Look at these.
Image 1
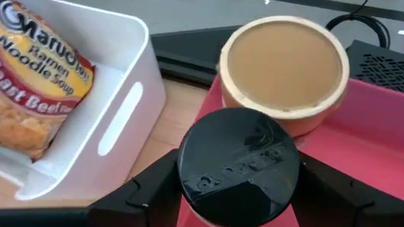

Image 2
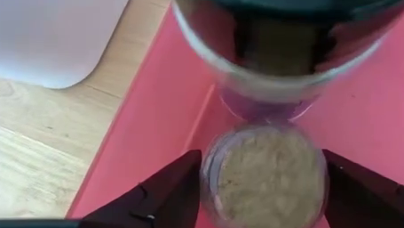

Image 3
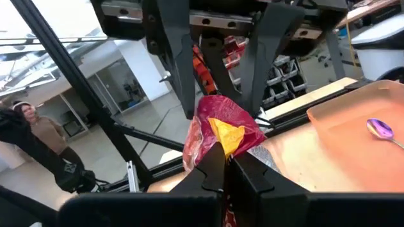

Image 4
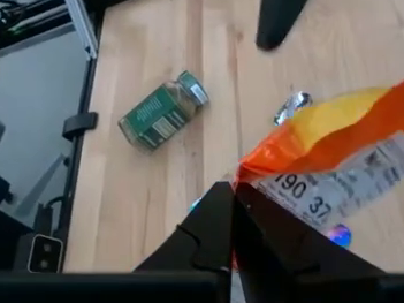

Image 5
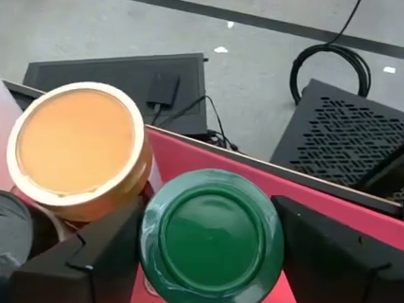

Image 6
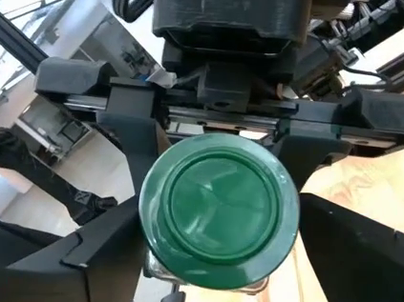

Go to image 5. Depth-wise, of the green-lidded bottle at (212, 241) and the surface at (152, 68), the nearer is the green-lidded bottle at (212, 241).
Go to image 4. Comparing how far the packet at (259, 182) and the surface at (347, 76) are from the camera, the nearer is the packet at (259, 182).
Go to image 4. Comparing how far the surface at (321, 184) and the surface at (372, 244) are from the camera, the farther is the surface at (372, 244).
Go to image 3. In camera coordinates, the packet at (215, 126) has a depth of 10.2 centimetres.
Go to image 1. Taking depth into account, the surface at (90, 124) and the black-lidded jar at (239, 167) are 19.9 centimetres apart.
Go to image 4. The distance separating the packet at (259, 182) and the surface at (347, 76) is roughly 34.0 centimetres.
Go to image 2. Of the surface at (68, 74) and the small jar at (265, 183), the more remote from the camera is the surface at (68, 74).
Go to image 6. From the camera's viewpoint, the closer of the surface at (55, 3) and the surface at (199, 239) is the surface at (199, 239).
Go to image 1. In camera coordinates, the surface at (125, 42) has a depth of 21.5 centimetres.
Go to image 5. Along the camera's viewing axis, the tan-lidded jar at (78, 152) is 12.1 centimetres out.
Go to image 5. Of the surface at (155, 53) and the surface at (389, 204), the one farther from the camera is the surface at (155, 53).
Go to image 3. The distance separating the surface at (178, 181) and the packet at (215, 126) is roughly 57.2 centimetres.
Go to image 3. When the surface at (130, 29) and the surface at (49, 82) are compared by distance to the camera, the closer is the surface at (130, 29).
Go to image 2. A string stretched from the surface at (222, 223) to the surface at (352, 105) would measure 8.9 centimetres.
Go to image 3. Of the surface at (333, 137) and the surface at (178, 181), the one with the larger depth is the surface at (178, 181).
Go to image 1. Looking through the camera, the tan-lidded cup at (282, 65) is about 11.3 centimetres away.
